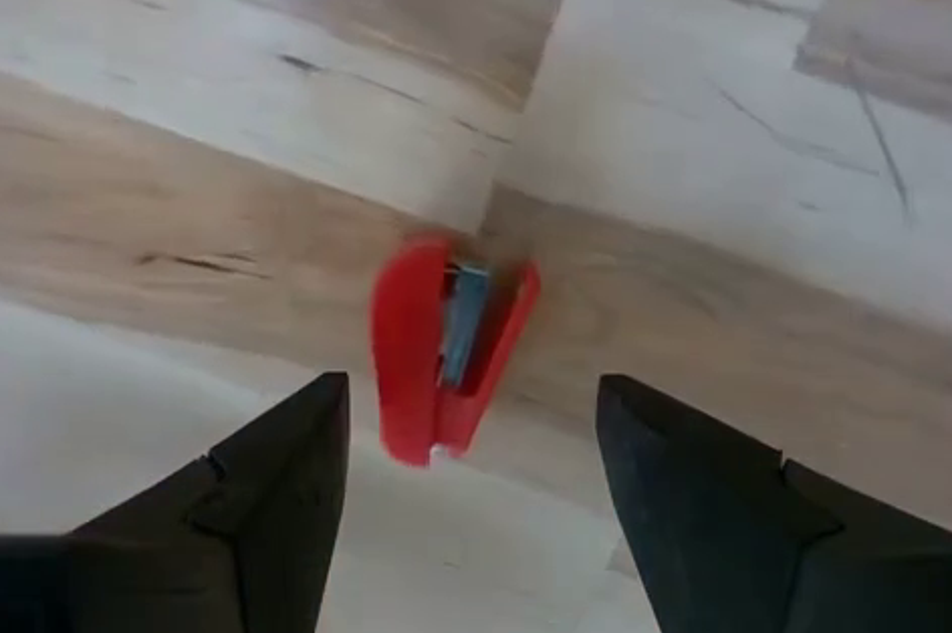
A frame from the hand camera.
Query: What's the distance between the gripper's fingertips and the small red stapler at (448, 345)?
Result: 1.3 cm
